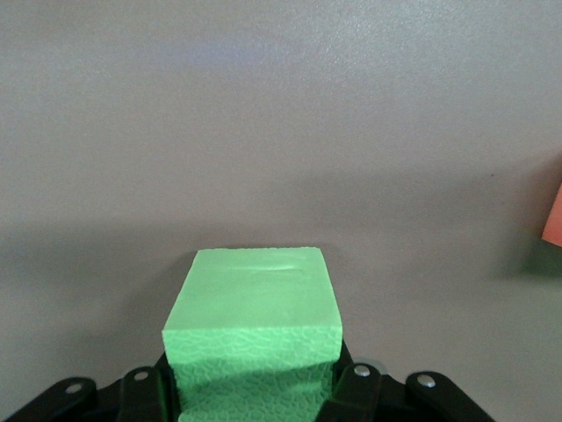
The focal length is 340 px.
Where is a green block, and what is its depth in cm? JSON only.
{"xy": [252, 331], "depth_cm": 11.0}
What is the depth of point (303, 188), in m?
0.181
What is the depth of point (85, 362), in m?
0.192
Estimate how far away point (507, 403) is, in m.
0.231
